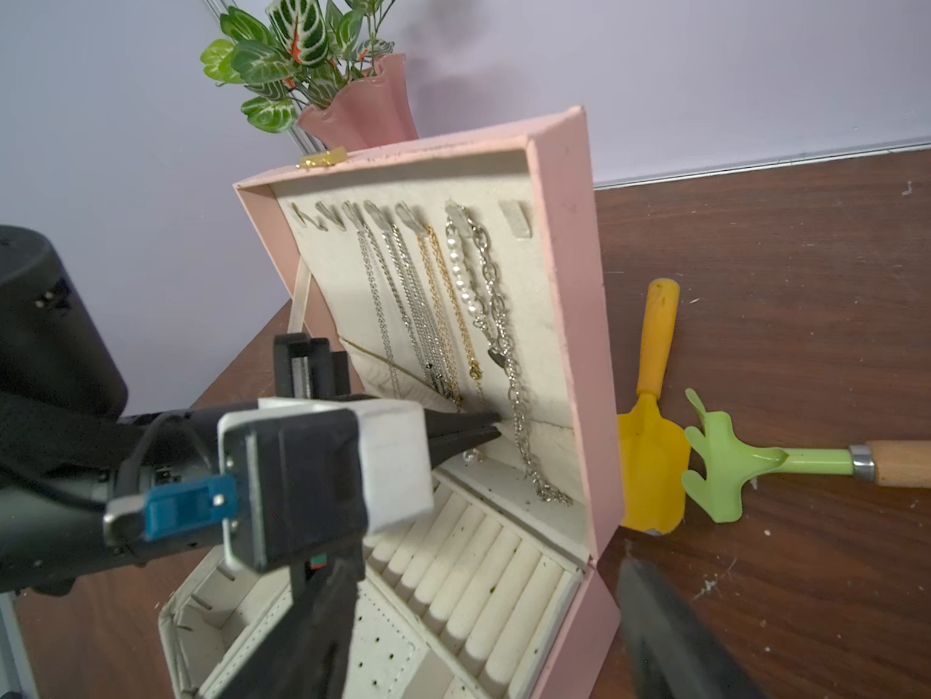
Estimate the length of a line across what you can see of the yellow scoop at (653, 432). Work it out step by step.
Actual size ~ 19.0 cm
Endpoints: (649, 286), (657, 532)
Size in pixels = sqrt((657 - 649)**2 + (532 - 286)**2) = 246 px
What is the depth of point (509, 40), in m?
0.503
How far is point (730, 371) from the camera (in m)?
0.309
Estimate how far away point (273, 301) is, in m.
0.757
